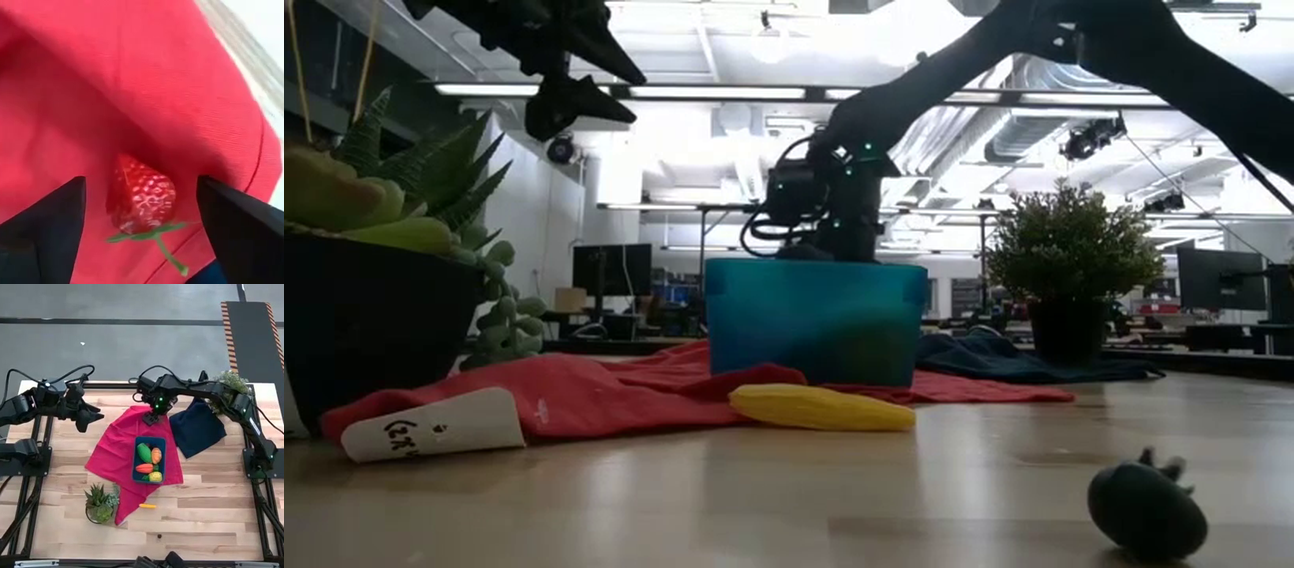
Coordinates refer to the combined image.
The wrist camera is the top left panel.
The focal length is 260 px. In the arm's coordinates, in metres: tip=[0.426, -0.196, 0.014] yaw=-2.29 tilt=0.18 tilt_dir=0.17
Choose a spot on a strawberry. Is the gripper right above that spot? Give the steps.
Strawberry: at (141, 196)
Going straight down, the gripper lands at: (146, 185)
Error right in the image ≈ -0.001 m
Error up in the image ≈ 0.000 m
Image right, in the arm's axes = (cos(yaw), sin(yaw)) = (cos(-2.29), sin(-2.29)) = (-0.659, -0.752)
Image up, in the arm's axes = (-sin(yaw), cos(yaw)) = (0.752, -0.659)
Move = error right × image right + error up × image up = -0.001 × (-0.659, -0.752) + 0.000 × (0.752, -0.659) = (0.001, 0.001) m
Target = tip + move = (0.426, -0.196) + (0.001, 0.001) = (0.427, -0.195) m
Length of the move = √(0.001² + 0.001²) = 0.001 m
Lined up (within 0.02 m)? 0.001 < 0.02, so yes
